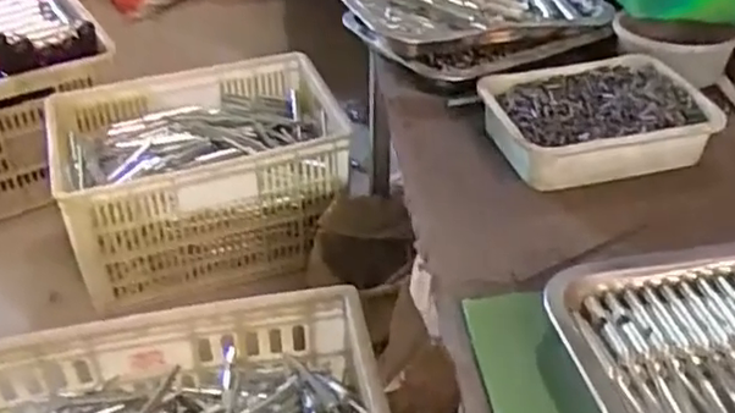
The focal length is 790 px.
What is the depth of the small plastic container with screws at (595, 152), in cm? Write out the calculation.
Opposite edges: (493, 141), (718, 107)
Actual size: about 19.5 cm
Size in the image = sqrt((718 - 493)^2 + (141 - 107)^2) = 228 px
Distance from the camera = focal length * actual size / size in the image = 790 * 19.5 / 228 = 67.6 cm
